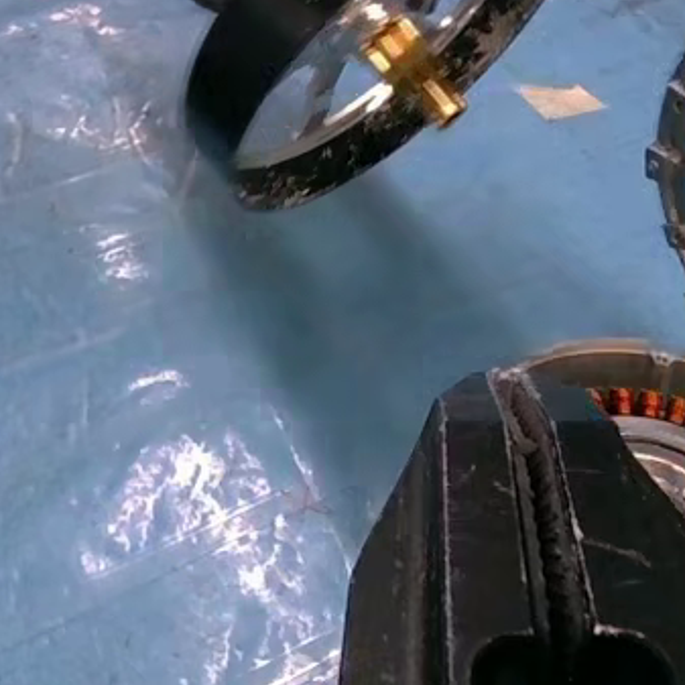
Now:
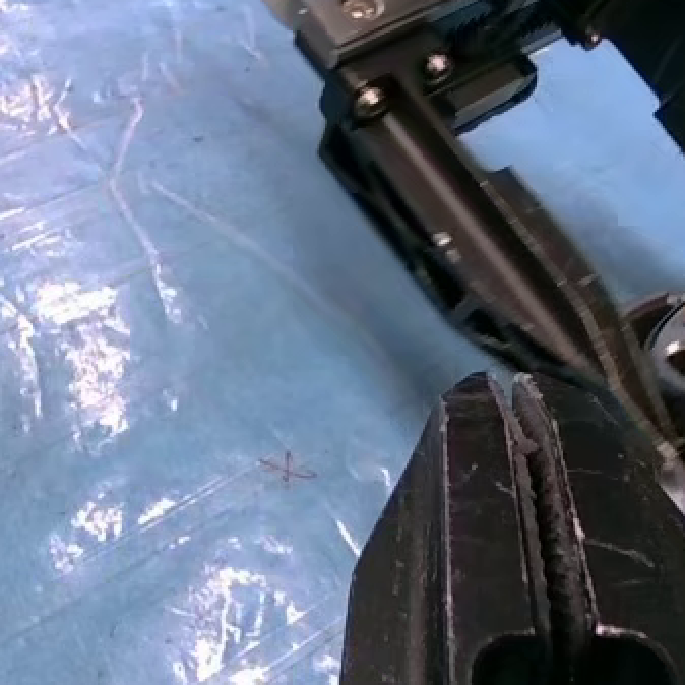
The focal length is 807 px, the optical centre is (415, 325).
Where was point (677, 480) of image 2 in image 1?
hidden
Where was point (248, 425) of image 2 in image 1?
[274, 456]
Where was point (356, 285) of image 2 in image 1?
[392, 329]
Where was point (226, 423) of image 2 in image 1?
[254, 452]
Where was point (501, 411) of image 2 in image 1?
on the gripper
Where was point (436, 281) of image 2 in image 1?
moved
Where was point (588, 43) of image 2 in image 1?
moved
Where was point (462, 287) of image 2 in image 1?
moved
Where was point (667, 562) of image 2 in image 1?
on the gripper
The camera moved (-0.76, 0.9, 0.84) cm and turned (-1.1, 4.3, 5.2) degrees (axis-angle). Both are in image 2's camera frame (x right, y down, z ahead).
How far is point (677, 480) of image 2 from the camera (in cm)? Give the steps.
Same point in image 1: hidden, so can't triangulate
Depth by eye ~ 11.1 cm
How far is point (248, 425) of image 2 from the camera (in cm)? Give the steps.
Same point in image 1: (274, 456)
Lens distortion: small
Without the rotation = (274, 456) rotated by (1.1, -4.3, -5.2) degrees = (223, 457)
Parallax in y = 457 - 425 = 32 px
Pixels from centre = 457 - 325 = 132 px
Depth = (focal length * move down - pixels from centre * move ahead) / parallax = (807 * 0.9 - 132 * 0.84) / 32 = (726.3 - 110.88) / 32 = 615.42 / 32 = 19.2 cm
